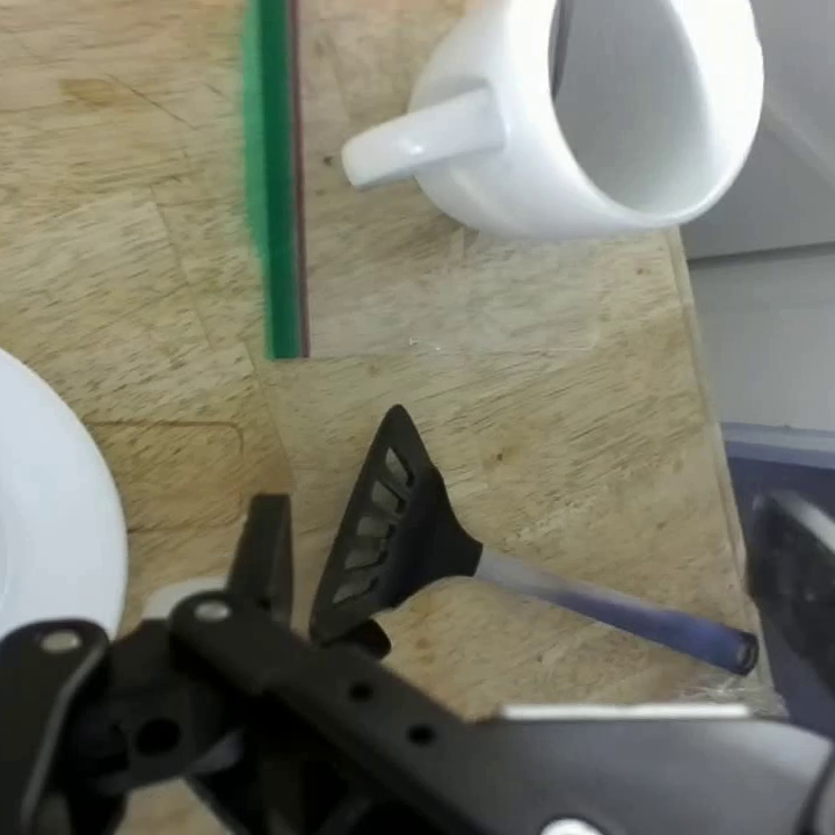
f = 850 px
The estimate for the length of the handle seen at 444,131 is 5.4 cm.
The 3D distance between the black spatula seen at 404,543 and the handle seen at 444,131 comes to 15.9 cm.
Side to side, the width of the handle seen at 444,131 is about 1.7 cm.
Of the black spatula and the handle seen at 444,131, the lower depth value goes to the handle.
